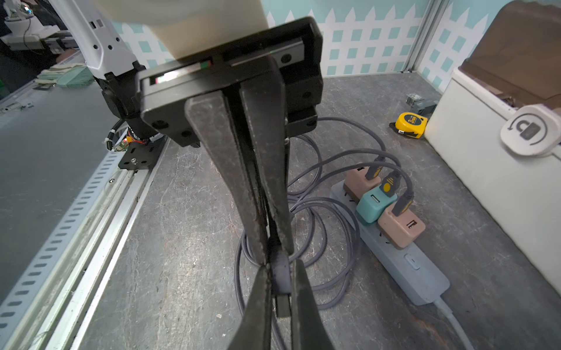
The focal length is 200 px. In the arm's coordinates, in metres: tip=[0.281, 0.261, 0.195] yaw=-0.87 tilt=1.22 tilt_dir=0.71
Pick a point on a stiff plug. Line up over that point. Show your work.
Stiff plug: at (280, 281)
Going straight down, the gripper lands at: (277, 281)
Error right in the picture ≈ 0.001 m
Error up in the picture ≈ -0.002 m
Picture right, in the arm's axes = (cos(yaw), sin(yaw)) = (cos(-0.87), sin(-0.87)) = (0.645, -0.764)
Picture up, in the arm's axes = (-sin(yaw), cos(yaw)) = (0.764, 0.645)
Move = error right × picture right + error up × picture up = 0.001 × (0.645, -0.764) + (-0.002) × (0.764, 0.645) = (-0.001, -0.002) m
New position = tip + move = (0.281, 0.261) + (-0.001, -0.002) = (0.280, 0.259) m
Length of the move = √((-0.001)² + (-0.002)²) = 0.002 m
Lined up to begin with (within 0.02 m)? 0.002 < 0.02, so yes
